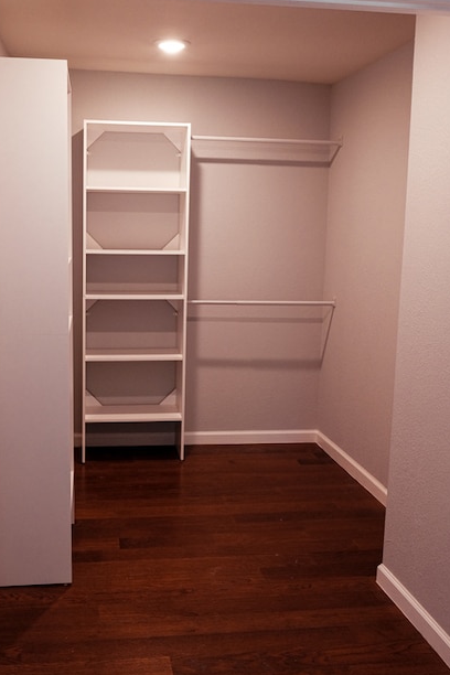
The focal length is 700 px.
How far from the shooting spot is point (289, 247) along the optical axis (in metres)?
4.73

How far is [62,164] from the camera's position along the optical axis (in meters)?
2.63

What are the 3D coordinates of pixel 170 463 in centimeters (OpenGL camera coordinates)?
(-35, -80, -441)

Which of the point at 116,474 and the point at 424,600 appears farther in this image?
the point at 116,474

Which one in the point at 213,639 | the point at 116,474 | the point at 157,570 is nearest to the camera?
the point at 213,639

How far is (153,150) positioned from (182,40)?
3.23 feet

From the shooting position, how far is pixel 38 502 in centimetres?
276

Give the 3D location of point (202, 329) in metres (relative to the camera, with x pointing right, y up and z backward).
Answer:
(-0.15, 0.06, -4.70)

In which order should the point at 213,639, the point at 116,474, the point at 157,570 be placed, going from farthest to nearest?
the point at 116,474, the point at 157,570, the point at 213,639

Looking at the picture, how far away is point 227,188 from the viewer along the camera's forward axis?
460cm

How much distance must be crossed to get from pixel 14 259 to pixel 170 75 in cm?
231

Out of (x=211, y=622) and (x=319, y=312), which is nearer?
(x=211, y=622)

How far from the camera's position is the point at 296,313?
4.78 meters

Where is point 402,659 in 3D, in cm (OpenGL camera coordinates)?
(61, -110, -243)

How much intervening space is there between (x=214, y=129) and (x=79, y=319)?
1.51 m

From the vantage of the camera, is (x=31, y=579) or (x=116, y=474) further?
(x=116, y=474)

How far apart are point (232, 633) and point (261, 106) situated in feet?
10.8

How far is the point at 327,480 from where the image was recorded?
164 inches

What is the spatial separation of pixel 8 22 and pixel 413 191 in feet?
6.70

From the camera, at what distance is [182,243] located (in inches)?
173

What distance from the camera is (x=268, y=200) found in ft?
15.3

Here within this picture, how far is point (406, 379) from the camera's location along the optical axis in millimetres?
2719

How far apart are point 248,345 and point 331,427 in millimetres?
770
